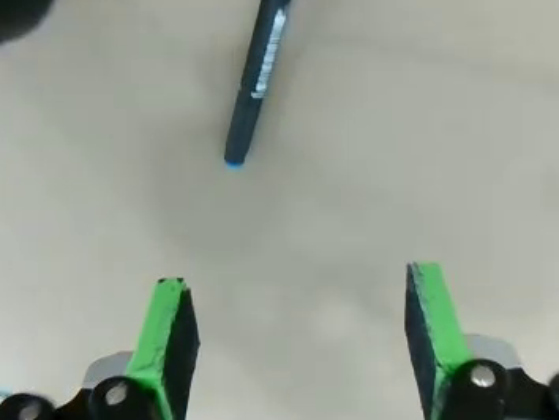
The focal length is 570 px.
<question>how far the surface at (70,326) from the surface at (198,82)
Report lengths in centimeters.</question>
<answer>around 19.2 centimeters</answer>
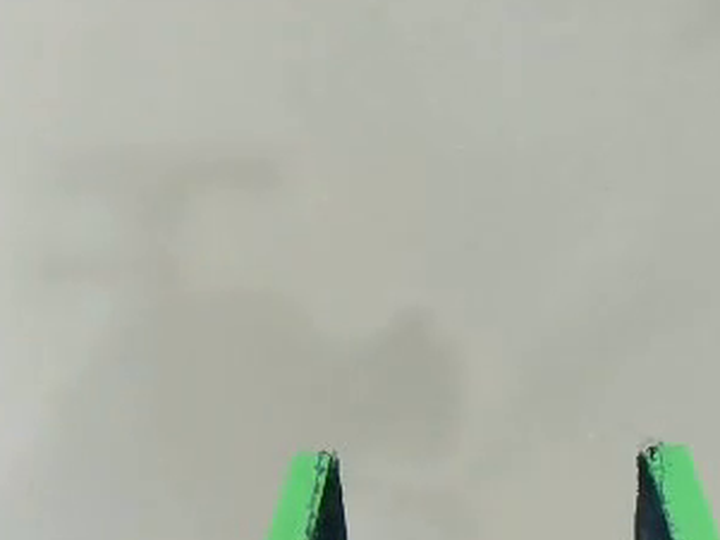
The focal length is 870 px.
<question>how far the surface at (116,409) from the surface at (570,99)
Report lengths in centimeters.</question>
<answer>around 21.0 centimeters</answer>
